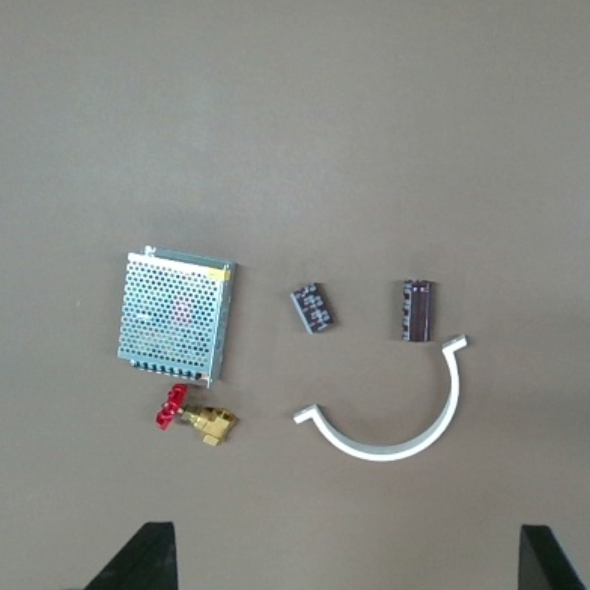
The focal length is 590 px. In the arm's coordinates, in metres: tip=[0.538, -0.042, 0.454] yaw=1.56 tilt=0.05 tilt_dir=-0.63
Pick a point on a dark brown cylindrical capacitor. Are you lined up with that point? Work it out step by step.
Dark brown cylindrical capacitor: pixel (417, 291)
Where the gripper would land: (388, 337)
Offset right in the image ≈ 0.030 m
Offset up in the image ≈ 0.050 m
Image right, in the arm's axes = (cos(yaw), sin(yaw)) = (cos(1.56), sin(1.56)) = (0.011, 1.000)
Image up, in the arm's axes = (-sin(yaw), cos(yaw)) = (-1.000, 0.011)
Move = offset right × image right + offset up × image up = 0.030 × (0.011, 1.000) + 0.050 × (-1.000, 0.011) = (-0.050, 0.031) m
Goal = tip + move = (0.538, -0.042) + (-0.050, 0.031) = (0.488, -0.011) m
Distance to move = √((-0.050)² + 0.031²) = 0.059 m
Lined up (within 0.02 m)? 0.059 ≥ 0.02, so no
